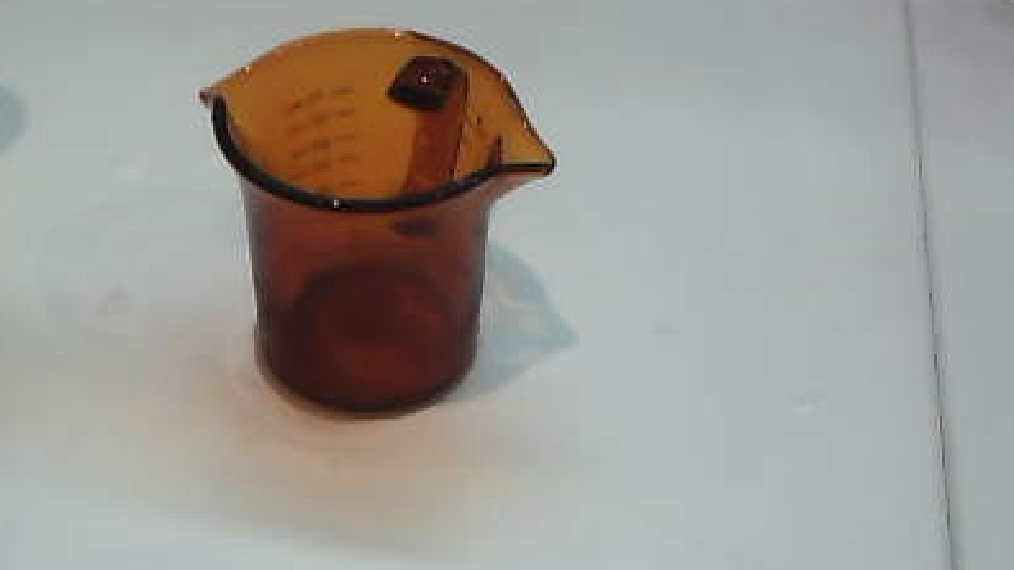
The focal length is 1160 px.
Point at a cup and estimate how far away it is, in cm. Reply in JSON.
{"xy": [370, 222], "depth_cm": 21.2}
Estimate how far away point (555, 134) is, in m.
0.320
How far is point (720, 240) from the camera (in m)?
0.289
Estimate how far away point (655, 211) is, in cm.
29.7
